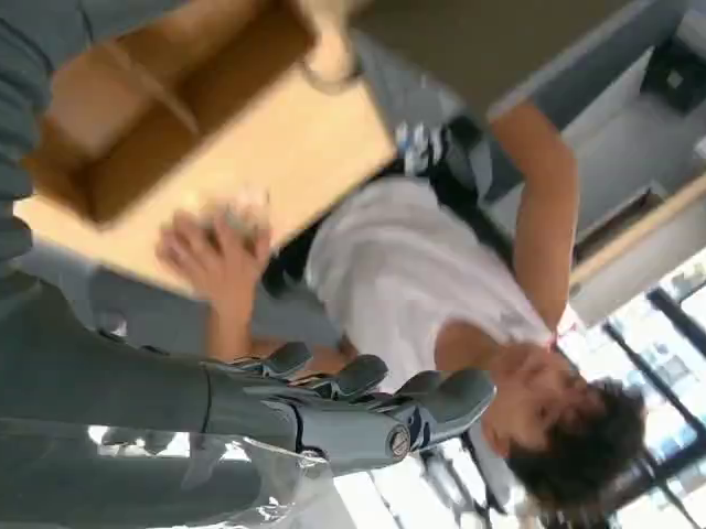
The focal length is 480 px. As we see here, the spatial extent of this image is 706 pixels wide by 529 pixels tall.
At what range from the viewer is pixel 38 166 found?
31.3 cm

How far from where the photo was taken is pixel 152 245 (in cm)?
57.6

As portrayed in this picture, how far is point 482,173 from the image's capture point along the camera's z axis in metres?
1.291

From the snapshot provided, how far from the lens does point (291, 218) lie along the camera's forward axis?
2.327 ft

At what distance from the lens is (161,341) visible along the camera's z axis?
234.1 centimetres

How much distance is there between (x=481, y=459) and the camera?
1.858m
